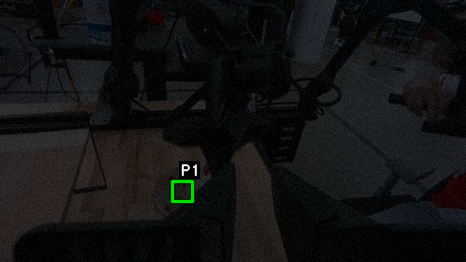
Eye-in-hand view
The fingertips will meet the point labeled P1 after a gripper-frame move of 12.1 cm to the left, 22.6 cm down and 32.6 cm forward.
